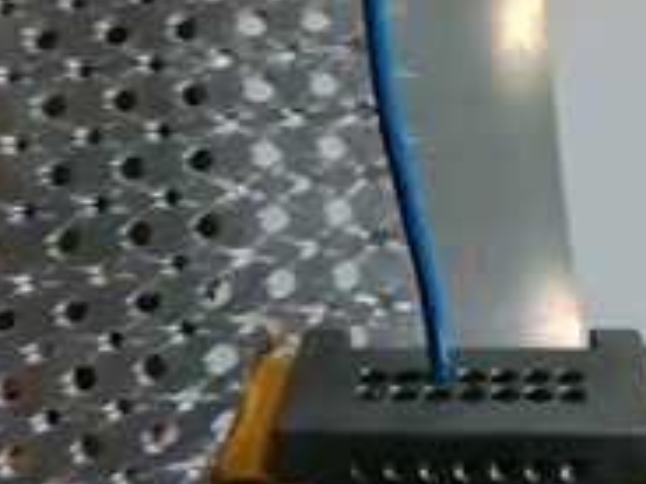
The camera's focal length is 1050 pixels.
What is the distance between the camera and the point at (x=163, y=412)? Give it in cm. 31.9 centimeters.
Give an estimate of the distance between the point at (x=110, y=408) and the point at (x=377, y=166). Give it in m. approx 0.106 meters
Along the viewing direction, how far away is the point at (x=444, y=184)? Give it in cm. 32.7 centimeters from the camera.
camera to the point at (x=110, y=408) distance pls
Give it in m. Estimated at 0.318 meters.
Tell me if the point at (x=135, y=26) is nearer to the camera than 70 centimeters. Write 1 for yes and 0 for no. 1
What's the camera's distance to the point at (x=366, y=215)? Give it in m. Roughly 0.325 meters from the viewpoint.
